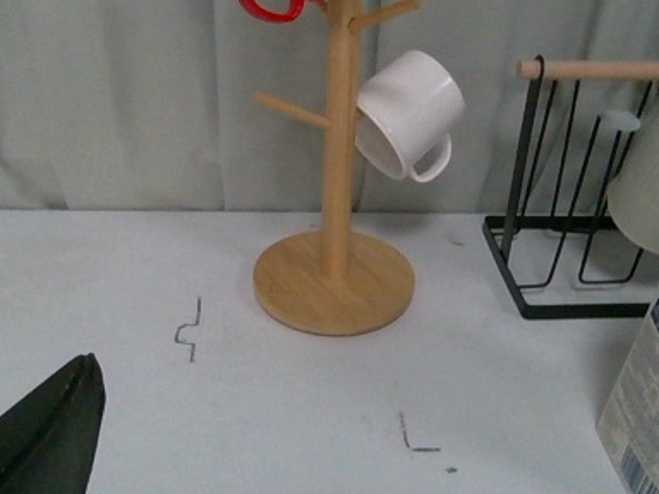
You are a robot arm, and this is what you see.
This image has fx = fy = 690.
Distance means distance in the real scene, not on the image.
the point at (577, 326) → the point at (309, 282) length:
20.2 cm.
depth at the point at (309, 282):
52.6 cm.
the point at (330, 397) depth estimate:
44.7 cm.
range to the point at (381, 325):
49.8 cm.
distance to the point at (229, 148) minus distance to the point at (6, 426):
49.3 cm.
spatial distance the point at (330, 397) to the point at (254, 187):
23.2 cm.
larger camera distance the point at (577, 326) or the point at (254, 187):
The point at (254, 187).
